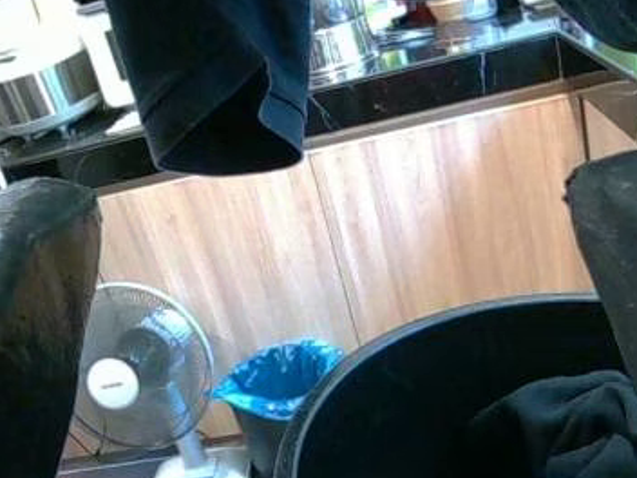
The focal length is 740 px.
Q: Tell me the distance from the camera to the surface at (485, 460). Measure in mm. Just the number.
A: 451
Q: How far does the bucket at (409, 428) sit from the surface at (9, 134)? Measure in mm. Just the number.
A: 1157
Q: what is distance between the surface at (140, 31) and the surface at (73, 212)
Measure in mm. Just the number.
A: 363
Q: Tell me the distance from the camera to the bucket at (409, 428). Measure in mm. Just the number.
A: 423
